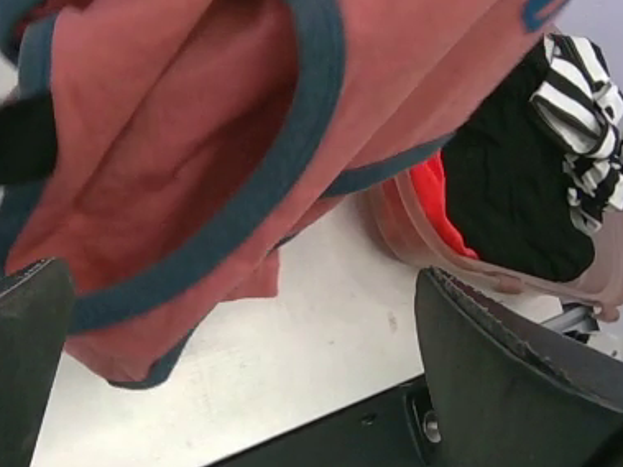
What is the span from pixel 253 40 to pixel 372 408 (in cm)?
45.2

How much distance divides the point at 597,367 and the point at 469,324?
2.5cm

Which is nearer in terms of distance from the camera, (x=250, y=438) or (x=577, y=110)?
(x=250, y=438)

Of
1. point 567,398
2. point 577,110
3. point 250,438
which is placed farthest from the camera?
point 577,110

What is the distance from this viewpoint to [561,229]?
28.42 inches

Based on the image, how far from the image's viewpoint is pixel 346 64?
216 mm

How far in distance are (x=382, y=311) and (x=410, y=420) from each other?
10.5 centimetres

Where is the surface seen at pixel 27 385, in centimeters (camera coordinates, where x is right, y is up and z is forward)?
(-5.5, -2.9, 12.2)

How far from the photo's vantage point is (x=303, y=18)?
0.687 ft

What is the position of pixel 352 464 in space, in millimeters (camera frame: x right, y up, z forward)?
(35, -200, 572)

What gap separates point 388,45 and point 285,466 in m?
0.40

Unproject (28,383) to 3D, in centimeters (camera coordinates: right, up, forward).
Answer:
(-5.5, -2.9, 12.2)

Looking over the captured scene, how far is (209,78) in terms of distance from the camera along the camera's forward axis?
0.736ft

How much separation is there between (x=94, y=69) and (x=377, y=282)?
1.532 ft

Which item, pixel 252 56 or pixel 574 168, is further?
pixel 574 168

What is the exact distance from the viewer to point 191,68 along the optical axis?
0.22 m

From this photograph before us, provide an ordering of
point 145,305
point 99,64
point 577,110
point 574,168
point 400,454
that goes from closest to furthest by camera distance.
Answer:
point 99,64 < point 145,305 < point 400,454 < point 577,110 < point 574,168

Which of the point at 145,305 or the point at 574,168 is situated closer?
the point at 145,305

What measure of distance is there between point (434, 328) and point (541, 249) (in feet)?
1.93

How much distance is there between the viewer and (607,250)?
2.562 feet

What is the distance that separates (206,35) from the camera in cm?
22.4

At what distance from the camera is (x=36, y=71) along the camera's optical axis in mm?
213

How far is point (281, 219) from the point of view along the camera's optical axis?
23.7 cm
